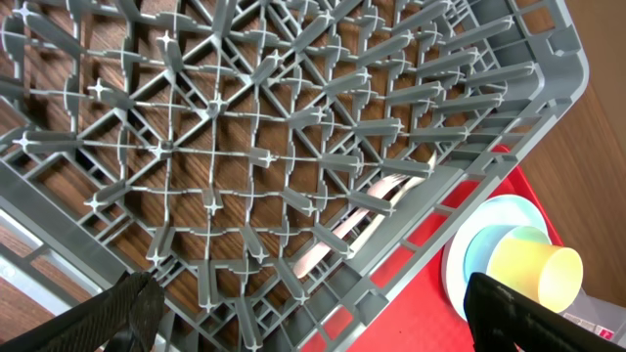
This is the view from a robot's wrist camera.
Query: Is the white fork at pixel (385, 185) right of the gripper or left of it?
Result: Right, as far as I can tell.
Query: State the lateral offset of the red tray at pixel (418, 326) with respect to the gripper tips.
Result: Should be 5.4 inches to the right.
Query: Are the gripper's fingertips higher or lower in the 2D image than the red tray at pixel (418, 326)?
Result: In the 2D image, the gripper's fingertips appear higher than the red tray at pixel (418, 326).
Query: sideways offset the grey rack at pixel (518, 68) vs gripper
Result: Just about 9.0 inches to the right.
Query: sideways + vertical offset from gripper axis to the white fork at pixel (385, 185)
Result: It's 3.1 inches to the right and 3.4 inches down.
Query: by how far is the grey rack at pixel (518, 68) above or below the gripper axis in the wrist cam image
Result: Moving 1.0 inches up aligns it.
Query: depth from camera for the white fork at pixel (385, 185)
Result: About 13.4 inches from the camera.
